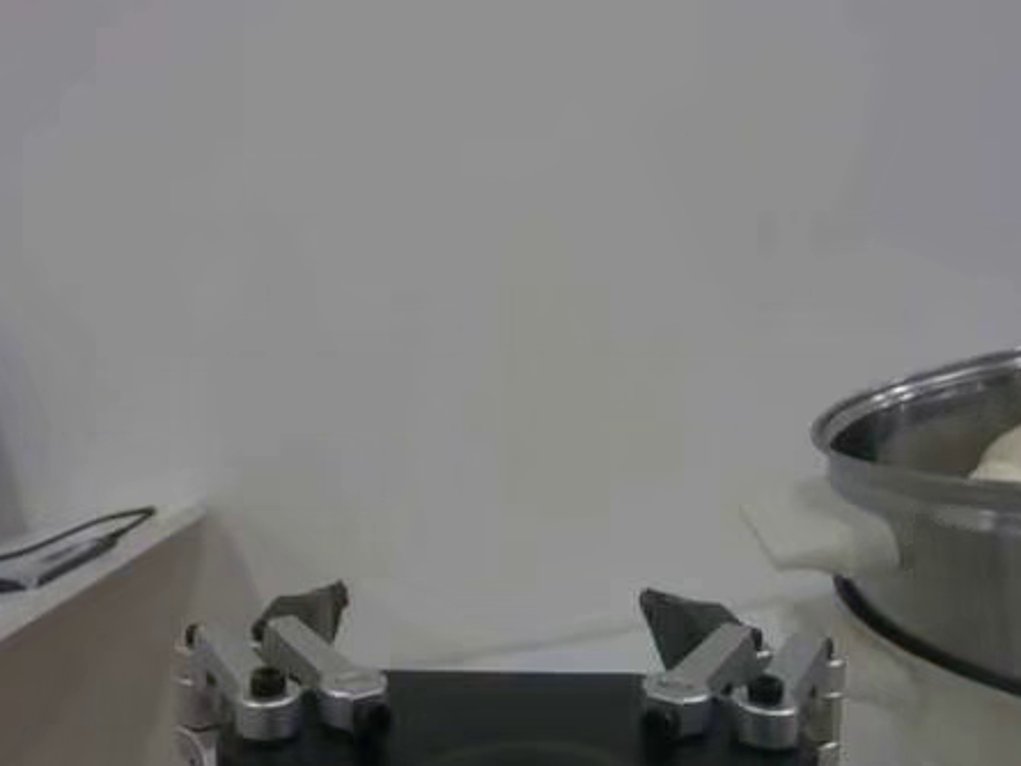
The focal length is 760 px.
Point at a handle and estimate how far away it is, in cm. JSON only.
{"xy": [817, 535], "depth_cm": 30.0}
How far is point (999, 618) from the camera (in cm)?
24.9
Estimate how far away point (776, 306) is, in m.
0.642
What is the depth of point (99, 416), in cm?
74.2
